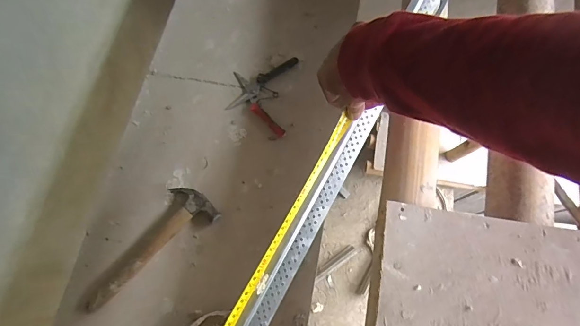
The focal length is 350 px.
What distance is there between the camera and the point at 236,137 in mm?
680

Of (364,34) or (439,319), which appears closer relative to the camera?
(364,34)

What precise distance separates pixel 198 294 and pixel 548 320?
49.8cm

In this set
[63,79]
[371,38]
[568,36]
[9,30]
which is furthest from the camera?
[63,79]

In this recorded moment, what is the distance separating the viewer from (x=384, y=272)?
41.5cm

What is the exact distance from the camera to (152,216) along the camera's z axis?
634mm

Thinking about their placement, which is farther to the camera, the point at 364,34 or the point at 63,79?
the point at 63,79

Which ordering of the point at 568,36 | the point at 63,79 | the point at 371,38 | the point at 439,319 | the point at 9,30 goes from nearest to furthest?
the point at 568,36 → the point at 371,38 → the point at 439,319 → the point at 9,30 → the point at 63,79

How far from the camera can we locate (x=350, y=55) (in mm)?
321

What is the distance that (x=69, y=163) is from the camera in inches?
30.83

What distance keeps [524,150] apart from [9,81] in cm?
76.7

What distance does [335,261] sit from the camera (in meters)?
1.901

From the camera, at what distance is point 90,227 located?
24.53 inches

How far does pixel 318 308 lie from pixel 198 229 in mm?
1372

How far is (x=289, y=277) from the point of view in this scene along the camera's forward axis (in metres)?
0.434

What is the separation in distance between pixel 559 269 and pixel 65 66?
909 millimetres

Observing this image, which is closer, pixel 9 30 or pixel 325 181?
pixel 325 181

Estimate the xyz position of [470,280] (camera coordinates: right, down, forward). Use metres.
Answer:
(0.211, 0.138, 0.405)

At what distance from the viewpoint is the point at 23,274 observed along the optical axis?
27.48 inches

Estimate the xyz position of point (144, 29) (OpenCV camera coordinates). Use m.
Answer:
(-0.426, -0.391, 1.011)

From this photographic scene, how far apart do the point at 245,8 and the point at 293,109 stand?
0.889 feet

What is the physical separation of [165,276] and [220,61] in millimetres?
438

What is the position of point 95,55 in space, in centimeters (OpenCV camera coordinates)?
(-45.8, -25.3, 81.6)
